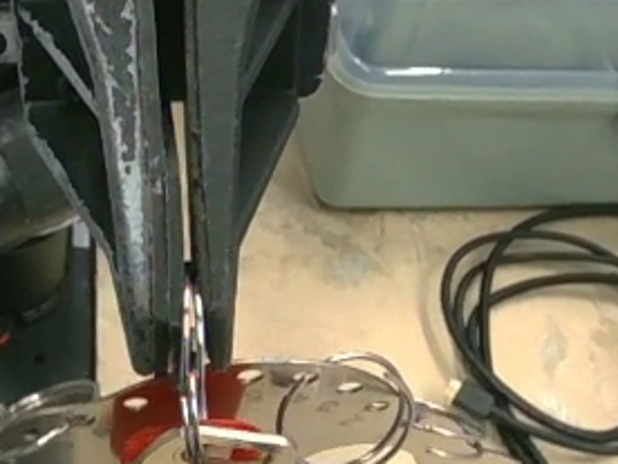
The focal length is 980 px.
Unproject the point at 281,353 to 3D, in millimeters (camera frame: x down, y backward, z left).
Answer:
(68, -542, 17)

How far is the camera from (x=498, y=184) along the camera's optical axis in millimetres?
607

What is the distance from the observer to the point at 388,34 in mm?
507

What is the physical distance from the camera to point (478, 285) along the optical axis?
58.5 centimetres

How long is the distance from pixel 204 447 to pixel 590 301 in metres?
0.493

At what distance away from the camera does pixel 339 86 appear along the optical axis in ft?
1.734

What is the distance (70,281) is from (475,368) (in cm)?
22.1

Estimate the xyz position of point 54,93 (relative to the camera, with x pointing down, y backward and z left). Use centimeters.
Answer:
(-2.7, -18.6, 4.9)

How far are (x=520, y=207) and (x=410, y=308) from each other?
115mm

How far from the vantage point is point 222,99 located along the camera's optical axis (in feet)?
0.458

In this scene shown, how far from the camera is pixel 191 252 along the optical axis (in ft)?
0.463

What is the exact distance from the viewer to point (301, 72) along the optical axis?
0.636ft

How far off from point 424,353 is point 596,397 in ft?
0.323

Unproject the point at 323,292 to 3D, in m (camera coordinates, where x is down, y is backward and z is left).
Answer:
(0.035, -0.561, -0.007)

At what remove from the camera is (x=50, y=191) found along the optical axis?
0.404 metres

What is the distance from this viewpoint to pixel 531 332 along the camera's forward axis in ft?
1.879

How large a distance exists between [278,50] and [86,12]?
5.6 centimetres

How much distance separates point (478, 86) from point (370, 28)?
0.067m
